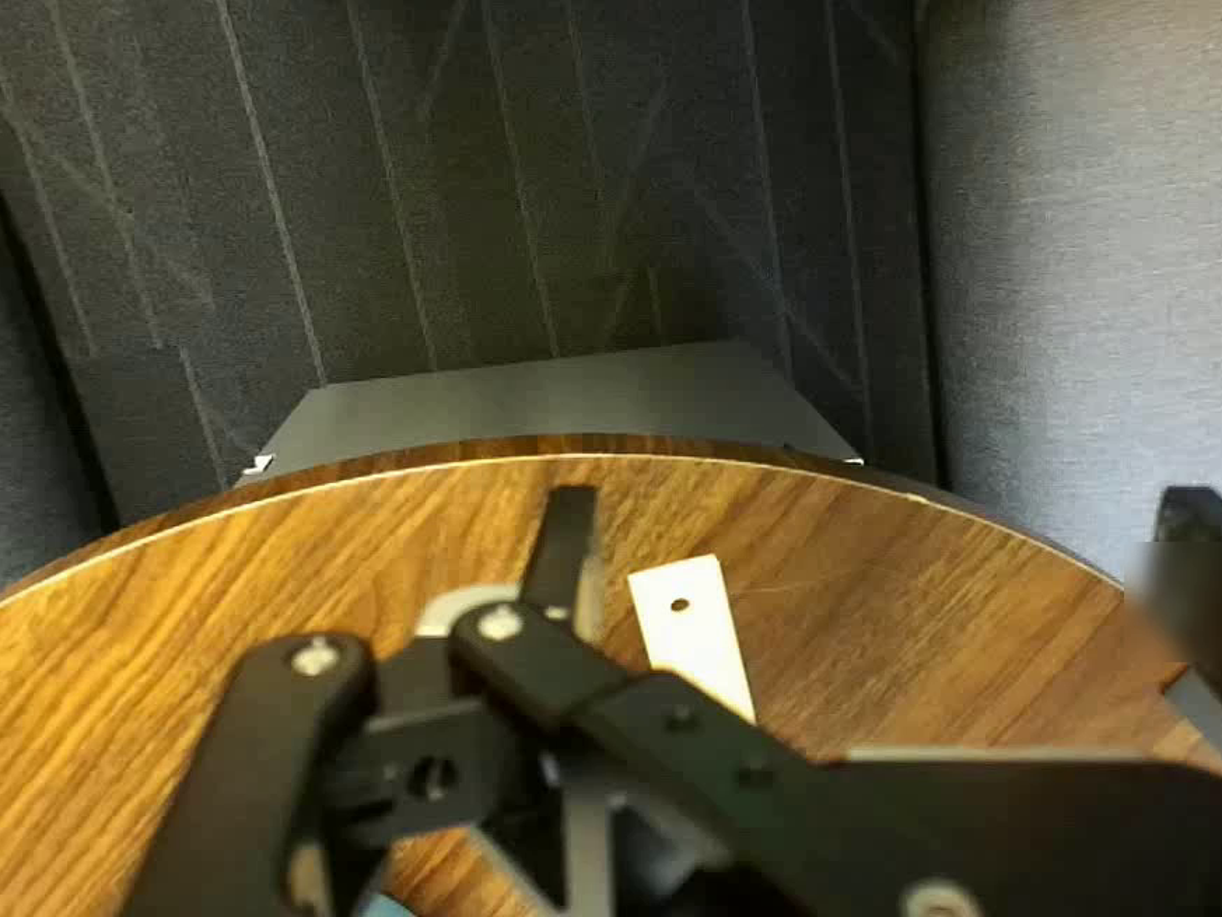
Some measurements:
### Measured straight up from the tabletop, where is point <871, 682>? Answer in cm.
It's 0.0 centimeters up.

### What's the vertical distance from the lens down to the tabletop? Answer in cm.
It's 31.9 centimeters up.

